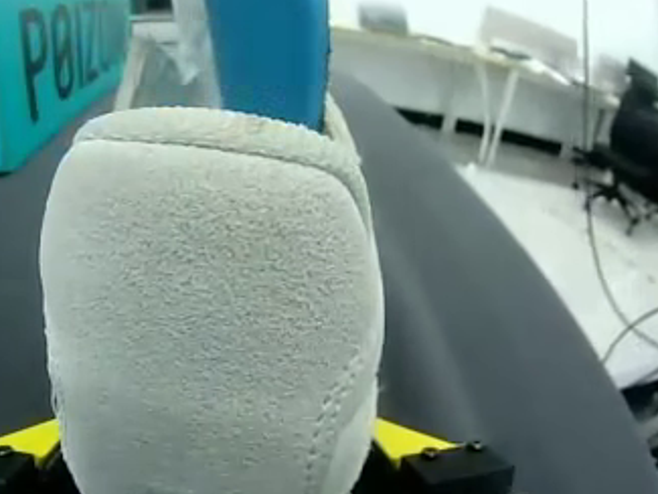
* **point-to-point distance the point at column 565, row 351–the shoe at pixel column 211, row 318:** 22.6 cm.
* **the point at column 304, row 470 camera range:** 6.4 cm.
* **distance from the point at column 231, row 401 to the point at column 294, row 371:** 1.1 cm.
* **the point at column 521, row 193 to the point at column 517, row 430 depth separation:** 241.3 cm.
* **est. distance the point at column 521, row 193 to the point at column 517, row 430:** 271.9 cm.
